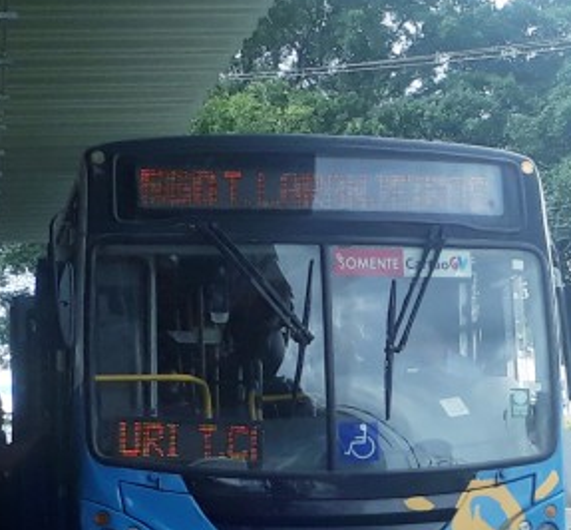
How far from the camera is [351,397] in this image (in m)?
9.55

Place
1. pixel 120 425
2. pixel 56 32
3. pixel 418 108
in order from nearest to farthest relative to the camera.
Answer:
pixel 120 425 → pixel 56 32 → pixel 418 108

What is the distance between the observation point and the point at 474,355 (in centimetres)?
984

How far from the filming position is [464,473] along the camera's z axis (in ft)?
31.5

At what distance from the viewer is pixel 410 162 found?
1003 cm

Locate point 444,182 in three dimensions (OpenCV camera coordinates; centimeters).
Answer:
(89, -46, 1006)

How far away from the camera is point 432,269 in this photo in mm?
9863

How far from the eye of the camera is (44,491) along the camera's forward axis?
11102 millimetres

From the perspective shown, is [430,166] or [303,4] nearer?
[430,166]

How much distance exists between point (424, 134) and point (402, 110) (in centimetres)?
97

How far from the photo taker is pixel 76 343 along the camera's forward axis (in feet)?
31.4

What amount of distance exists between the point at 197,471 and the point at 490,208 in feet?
7.47

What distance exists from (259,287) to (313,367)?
0.51 metres

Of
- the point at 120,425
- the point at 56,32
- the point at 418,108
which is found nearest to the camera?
the point at 120,425

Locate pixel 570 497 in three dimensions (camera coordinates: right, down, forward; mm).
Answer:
(4890, 3975, 30682)

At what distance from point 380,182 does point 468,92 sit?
22464 mm

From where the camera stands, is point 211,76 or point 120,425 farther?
point 211,76

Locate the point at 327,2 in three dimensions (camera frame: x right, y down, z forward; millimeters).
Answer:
(739, -4595, 32093)

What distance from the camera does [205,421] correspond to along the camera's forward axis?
9403mm

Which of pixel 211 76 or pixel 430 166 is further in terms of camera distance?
pixel 211 76

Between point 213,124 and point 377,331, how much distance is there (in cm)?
1800

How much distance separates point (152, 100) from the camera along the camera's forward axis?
17170 mm

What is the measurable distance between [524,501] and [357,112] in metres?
21.9
